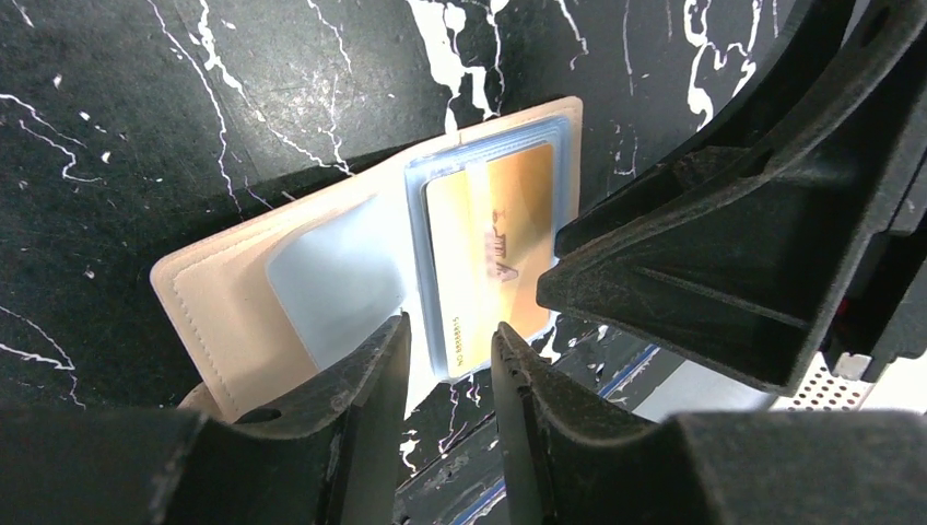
Does the gold plastic credit card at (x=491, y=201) appear on the left or right relative to the tool tip? Answer in JSON.
Answer:
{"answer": "right"}
Give the along-axis distance from the fingertip plane to the gold plastic credit card. Use millimeters. Answer in JSON.
Answer:
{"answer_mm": 44}
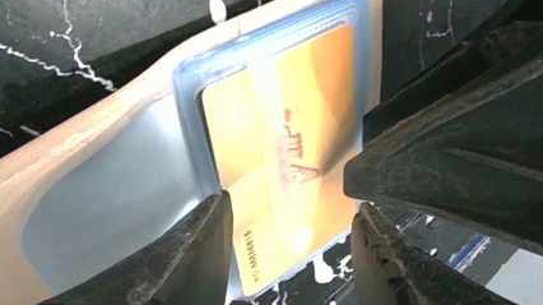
Give the along-axis distance from the fingertip plane to the yellow card. Use millimeters. Answer in JSON.
Answer:
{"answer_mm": 36}
